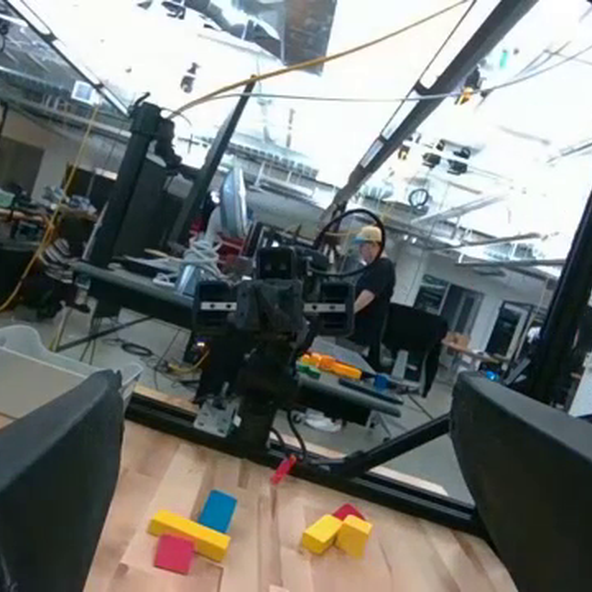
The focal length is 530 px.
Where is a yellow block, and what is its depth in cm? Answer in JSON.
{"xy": [168, 523], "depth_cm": 49.7}
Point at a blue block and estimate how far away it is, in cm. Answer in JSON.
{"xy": [216, 515], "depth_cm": 54.6}
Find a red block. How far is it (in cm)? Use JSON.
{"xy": [173, 559], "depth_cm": 45.7}
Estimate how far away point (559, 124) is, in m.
3.760
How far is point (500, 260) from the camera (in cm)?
429.7
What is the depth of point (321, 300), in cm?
61.4
